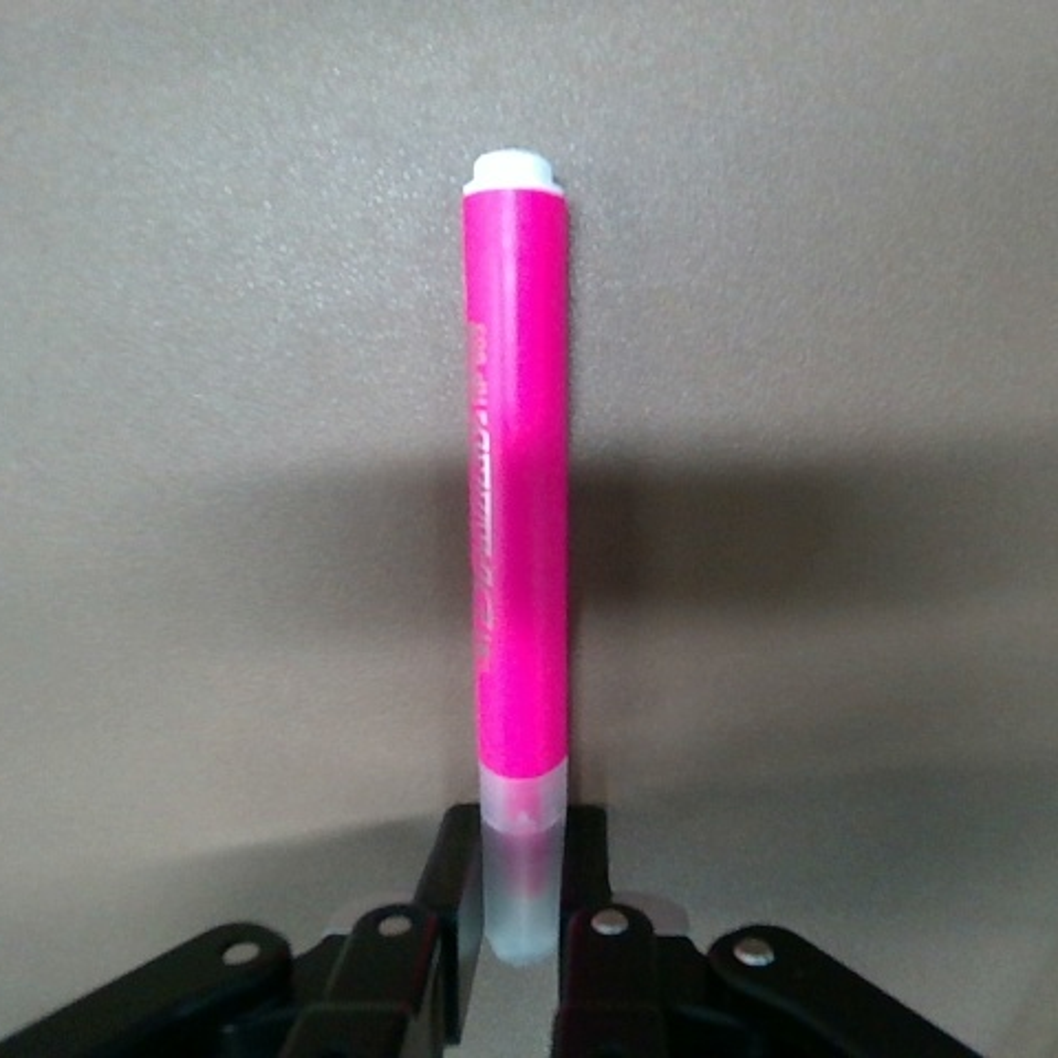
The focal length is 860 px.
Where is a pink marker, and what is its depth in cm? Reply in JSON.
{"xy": [516, 219], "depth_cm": 11.5}
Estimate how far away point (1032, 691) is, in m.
0.152
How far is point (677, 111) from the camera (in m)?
0.130
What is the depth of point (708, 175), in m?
0.132
